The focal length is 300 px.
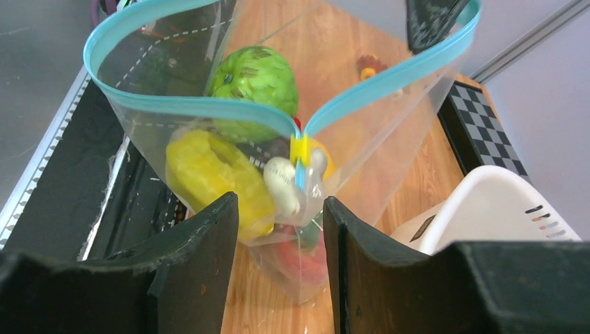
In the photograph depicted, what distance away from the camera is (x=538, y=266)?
0.033 m

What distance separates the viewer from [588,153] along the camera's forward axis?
59.4 centimetres

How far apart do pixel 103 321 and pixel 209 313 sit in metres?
0.054

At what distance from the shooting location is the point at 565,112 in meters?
0.646

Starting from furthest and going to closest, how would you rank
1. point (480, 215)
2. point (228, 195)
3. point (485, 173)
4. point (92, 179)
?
1. point (480, 215)
2. point (485, 173)
3. point (92, 179)
4. point (228, 195)

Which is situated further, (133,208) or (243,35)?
(243,35)

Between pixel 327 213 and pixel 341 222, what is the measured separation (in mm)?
26

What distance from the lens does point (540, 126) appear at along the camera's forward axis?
68.5cm

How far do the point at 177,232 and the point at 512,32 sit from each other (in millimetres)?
932

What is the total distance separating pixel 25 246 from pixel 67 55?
8.07 inches

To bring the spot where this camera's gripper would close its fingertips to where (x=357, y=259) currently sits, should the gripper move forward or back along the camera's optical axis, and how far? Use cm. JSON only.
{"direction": "back", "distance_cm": 7.5}

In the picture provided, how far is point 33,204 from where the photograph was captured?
243 millimetres

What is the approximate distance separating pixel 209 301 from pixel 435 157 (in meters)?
0.541

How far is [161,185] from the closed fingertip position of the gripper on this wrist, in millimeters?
197

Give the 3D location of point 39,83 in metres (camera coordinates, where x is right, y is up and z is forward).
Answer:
(-0.249, 0.081, 0.291)

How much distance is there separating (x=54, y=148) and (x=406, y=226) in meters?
0.379

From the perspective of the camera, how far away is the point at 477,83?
0.844 meters

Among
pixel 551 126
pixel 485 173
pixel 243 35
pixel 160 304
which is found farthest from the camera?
pixel 551 126

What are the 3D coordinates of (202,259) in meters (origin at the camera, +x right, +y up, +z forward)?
(-0.028, -0.029, 0.091)

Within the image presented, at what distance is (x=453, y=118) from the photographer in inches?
23.42

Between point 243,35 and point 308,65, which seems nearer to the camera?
point 243,35

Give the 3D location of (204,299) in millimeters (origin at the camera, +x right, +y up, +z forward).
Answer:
(-28, -42, 94)

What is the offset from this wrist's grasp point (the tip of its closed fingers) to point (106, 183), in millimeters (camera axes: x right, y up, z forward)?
(-167, 1, 126)

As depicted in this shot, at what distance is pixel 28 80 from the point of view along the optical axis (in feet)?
0.944

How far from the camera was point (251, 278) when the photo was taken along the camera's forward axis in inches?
11.73

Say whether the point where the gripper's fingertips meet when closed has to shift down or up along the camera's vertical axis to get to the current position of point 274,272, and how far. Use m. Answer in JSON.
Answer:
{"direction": "down", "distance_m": 0.090}
